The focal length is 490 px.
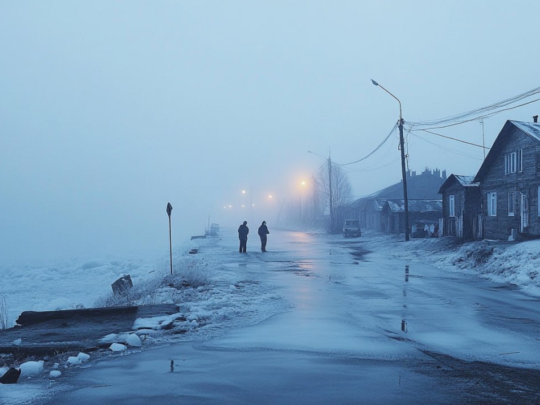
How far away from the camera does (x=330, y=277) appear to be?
57.1ft

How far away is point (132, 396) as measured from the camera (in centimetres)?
529

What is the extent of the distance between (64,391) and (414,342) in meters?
5.10

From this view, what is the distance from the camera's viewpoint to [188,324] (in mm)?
9226

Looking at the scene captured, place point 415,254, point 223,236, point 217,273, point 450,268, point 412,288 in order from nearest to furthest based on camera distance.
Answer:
1. point 412,288
2. point 217,273
3. point 450,268
4. point 415,254
5. point 223,236

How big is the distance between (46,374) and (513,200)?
26472mm

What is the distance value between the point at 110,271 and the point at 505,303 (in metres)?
25.0

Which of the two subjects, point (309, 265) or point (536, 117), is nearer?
point (309, 265)

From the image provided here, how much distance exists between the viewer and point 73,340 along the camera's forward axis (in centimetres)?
804

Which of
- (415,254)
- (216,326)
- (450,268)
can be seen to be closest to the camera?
(216,326)

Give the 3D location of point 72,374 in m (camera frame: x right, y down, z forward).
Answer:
(-2.44, 2.13, 6.18)

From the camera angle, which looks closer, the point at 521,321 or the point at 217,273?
the point at 521,321

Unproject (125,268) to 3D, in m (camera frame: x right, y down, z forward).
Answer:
(-9.40, 4.32, 32.46)

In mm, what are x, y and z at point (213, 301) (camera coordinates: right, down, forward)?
(-1329, 2338, 11595)

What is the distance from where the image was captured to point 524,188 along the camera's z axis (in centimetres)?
2554

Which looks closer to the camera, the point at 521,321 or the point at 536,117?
the point at 521,321

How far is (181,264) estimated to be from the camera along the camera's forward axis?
2094cm

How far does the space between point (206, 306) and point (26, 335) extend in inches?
146

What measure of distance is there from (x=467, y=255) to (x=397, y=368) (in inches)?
701

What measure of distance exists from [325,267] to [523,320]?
1165 centimetres

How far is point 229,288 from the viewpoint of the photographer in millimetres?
13948

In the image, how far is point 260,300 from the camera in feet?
40.2

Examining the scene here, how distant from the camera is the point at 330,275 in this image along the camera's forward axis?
17933mm
